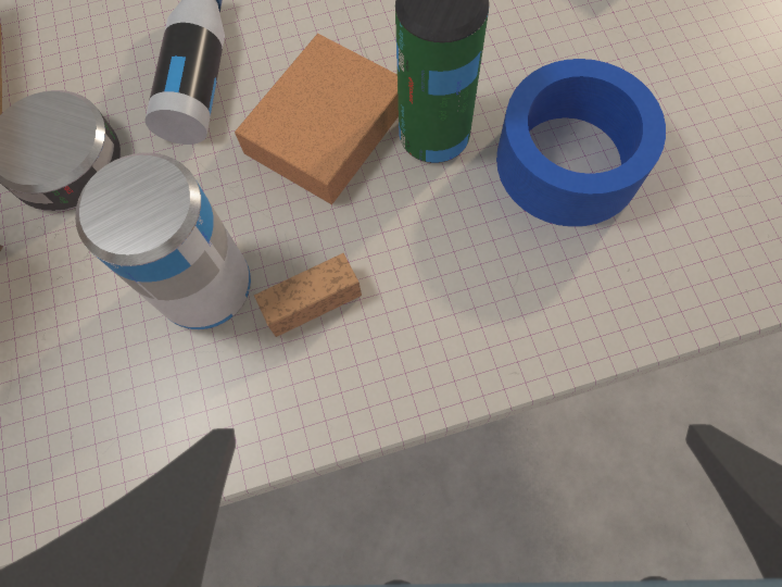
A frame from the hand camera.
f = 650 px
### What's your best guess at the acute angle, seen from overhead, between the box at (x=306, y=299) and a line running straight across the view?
27 degrees

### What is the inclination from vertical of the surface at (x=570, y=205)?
0 degrees

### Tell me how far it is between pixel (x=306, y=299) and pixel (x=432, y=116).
14.4 centimetres

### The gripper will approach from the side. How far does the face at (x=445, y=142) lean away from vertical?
0 degrees

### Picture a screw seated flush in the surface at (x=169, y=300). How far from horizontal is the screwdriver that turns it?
0 degrees

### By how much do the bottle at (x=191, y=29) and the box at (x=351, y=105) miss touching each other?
2.5 centimetres

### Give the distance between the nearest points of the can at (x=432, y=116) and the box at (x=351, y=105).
0.5 centimetres

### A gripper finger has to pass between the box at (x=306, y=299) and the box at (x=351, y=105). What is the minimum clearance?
5.1 centimetres

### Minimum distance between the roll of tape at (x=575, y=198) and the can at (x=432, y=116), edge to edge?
2.2 centimetres

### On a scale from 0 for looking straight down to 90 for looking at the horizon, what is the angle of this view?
20 degrees

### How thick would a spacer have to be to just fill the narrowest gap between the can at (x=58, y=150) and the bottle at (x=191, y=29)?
2.7 centimetres

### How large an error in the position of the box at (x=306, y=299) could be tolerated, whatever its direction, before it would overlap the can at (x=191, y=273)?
1.2 centimetres

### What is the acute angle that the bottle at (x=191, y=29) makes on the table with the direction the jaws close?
86 degrees

